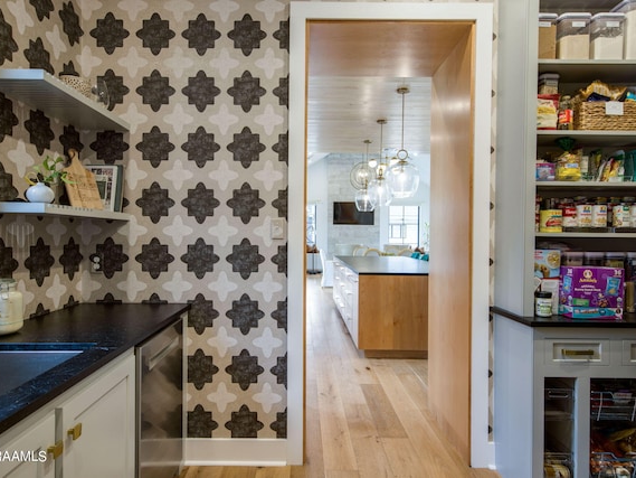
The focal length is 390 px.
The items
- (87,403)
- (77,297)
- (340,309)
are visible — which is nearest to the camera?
(87,403)

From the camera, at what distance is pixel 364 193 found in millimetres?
7609

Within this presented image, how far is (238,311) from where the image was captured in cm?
211

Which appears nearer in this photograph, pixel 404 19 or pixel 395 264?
pixel 404 19

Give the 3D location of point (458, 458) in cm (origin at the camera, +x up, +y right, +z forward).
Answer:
(-123, 79, 221)

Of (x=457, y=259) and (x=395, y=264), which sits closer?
(x=457, y=259)

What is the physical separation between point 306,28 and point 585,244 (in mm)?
1911

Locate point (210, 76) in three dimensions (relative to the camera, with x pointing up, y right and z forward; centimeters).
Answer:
(88, -58, 209)

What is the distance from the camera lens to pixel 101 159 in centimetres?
208

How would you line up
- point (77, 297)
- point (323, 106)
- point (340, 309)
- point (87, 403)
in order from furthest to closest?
point (340, 309)
point (323, 106)
point (77, 297)
point (87, 403)

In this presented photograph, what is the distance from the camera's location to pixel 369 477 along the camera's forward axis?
2022mm

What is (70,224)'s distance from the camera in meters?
1.99

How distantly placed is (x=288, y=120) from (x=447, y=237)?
1.23 meters

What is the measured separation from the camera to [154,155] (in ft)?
6.86

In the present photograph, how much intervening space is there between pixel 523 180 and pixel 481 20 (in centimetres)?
92

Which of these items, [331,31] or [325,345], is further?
[325,345]

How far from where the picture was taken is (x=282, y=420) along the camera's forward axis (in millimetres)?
2110

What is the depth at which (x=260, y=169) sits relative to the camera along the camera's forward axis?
2.11m

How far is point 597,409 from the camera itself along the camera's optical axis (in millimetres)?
1846

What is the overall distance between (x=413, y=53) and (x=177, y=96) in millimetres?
1449

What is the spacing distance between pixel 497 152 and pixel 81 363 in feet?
6.92

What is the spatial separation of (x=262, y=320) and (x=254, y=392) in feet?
1.27

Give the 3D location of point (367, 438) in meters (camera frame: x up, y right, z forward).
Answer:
(-1.23, 0.30, 2.41)
